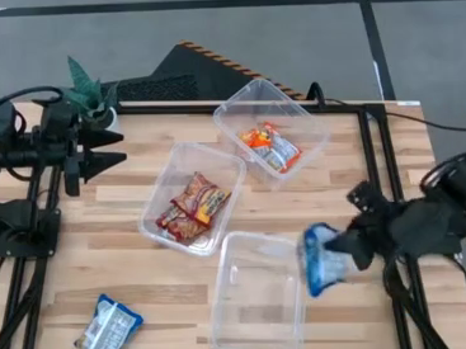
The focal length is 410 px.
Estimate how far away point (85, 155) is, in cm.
62.4
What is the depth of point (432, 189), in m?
0.583
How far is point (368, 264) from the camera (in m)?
0.597
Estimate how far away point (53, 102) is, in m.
0.618
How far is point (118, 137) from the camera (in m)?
0.710
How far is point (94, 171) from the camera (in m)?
0.660
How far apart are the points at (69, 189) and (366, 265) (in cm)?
45.6
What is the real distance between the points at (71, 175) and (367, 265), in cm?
45.5
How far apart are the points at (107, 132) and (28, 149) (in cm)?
13.2
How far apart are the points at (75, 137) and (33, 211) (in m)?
0.336
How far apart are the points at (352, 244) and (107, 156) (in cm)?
40.4
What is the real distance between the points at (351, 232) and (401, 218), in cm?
8.1
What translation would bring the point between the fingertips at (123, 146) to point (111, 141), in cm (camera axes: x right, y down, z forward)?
-2.6, -1.0, 1.7
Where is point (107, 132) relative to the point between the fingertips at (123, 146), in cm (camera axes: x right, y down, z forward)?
-3.0, -2.5, 0.7
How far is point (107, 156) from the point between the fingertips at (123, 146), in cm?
4.7
